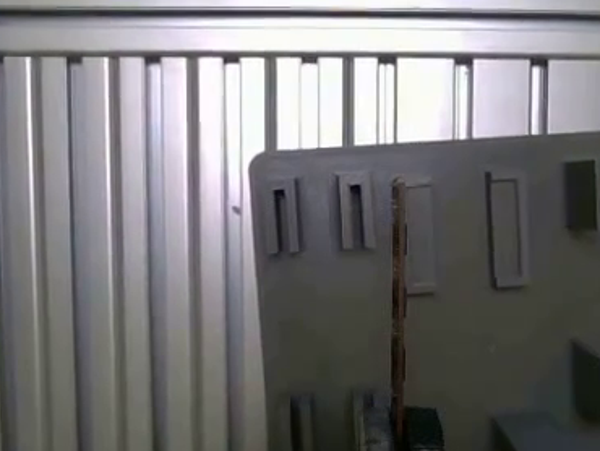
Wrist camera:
distance camera the grey fixture plate seen at (472,372)
(in cm) Digits only.
=> 32.5
For this image, determine the depth of the surface at (143,103). (in cm) Digits only.
=> 33.2
Along the viewing direction, how far away is the surface at (359,360)? (in cm) Digits only.
=> 32.7
